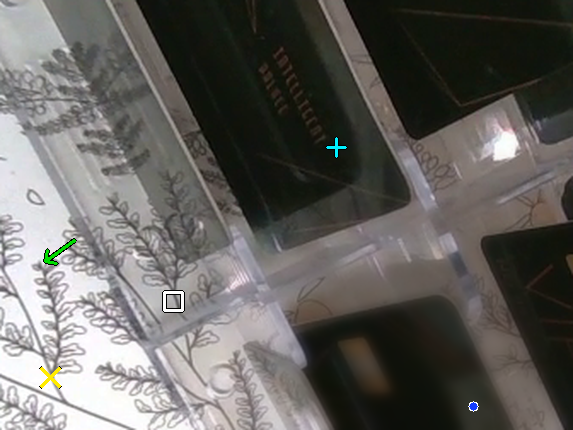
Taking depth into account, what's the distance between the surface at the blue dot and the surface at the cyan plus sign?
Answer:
4.3 centimetres
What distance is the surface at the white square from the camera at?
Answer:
15.8 centimetres
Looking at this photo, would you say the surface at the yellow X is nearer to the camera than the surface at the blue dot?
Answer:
no
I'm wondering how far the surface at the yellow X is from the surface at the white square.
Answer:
3.3 centimetres
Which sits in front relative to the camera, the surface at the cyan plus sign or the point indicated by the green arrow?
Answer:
the surface at the cyan plus sign
